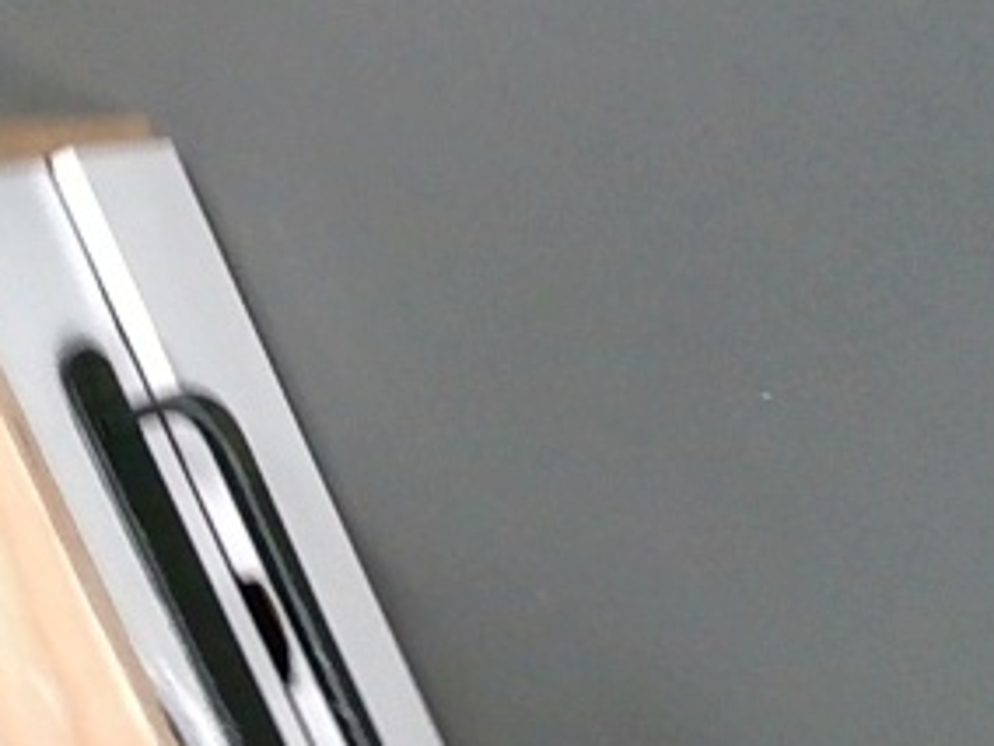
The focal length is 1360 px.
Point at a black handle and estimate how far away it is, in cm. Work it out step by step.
Position in the image: (110, 415)
Endpoints: (203, 675), (324, 620)
Size in pixels = √((324 - 203)² + (675 - 620)²) = 133 px
Real size ≈ 3.7 cm
Distance from the camera = focal length · real size / size in pixels = 1360 · 3.7 / 133 = 37.8 cm
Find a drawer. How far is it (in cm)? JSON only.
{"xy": [85, 253], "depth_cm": 41.3}
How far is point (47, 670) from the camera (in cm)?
33.4
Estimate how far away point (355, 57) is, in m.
0.51
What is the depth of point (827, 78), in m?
0.49
